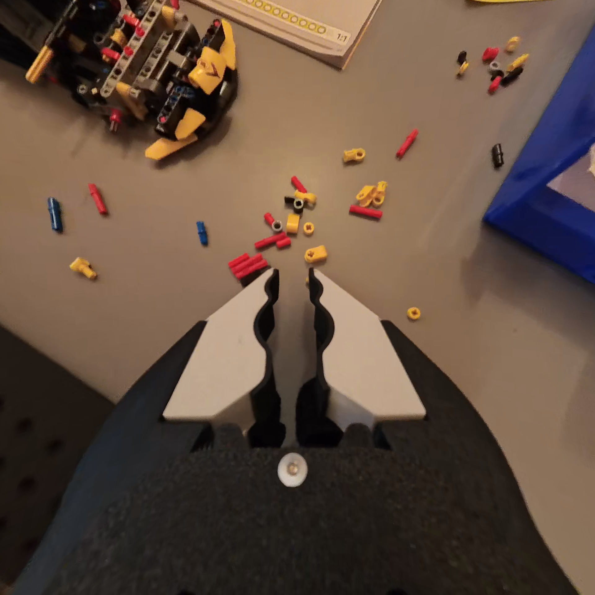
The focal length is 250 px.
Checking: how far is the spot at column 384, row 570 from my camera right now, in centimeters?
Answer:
3.8 centimeters, roughly.
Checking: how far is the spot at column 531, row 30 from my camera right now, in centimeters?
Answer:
20.4 centimeters, roughly.
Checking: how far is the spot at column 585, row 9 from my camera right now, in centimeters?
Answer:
20.6 centimeters, roughly.
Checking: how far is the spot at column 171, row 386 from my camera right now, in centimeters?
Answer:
7.1 centimeters, roughly.
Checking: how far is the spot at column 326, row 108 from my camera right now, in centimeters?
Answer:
19.5 centimeters, roughly.
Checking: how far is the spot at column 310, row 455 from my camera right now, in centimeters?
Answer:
5.2 centimeters, roughly.
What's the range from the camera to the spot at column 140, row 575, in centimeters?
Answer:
Looks like 3.8 centimeters.
